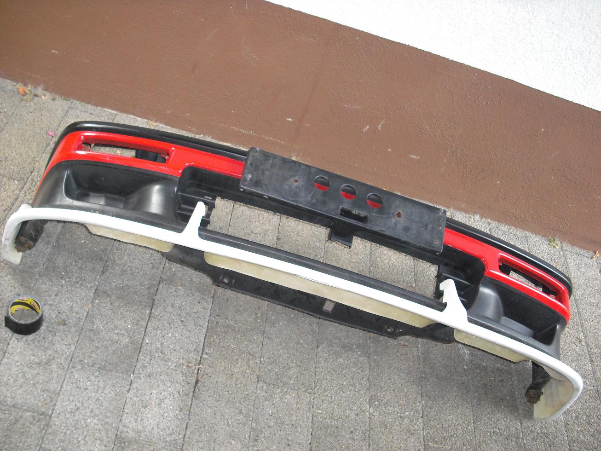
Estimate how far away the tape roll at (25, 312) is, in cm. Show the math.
Endpoints: (24, 295), (24, 335)
Actual size ≈ 10.1 cm
Size in pixels = 335 - 295 = 40 px
Focal length ≈ 660 px
Depth = focal length · actual size / size in pixels = 660 · 10.1 / 40 = 166.7 cm
